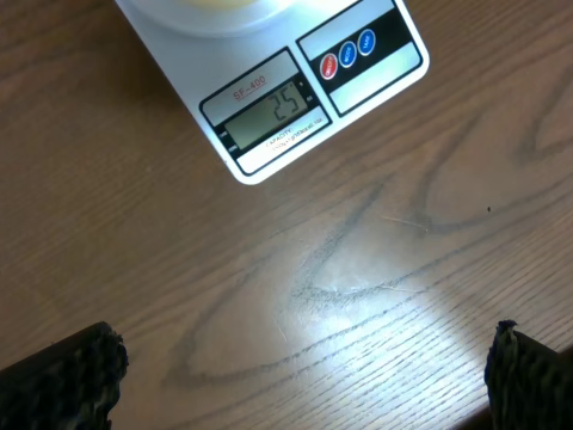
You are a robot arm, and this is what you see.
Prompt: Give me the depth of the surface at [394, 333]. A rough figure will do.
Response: 29 centimeters.

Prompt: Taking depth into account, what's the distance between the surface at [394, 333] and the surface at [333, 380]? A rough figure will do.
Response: 6 centimeters.

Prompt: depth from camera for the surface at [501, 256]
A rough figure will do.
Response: 28 centimeters.

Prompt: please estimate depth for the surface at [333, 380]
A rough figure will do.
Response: 29 centimeters.

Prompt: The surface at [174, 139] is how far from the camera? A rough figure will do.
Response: 27 centimeters.

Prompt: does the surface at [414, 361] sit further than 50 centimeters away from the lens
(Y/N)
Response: N.

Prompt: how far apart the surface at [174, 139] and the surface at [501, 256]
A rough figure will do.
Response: 25 centimeters.

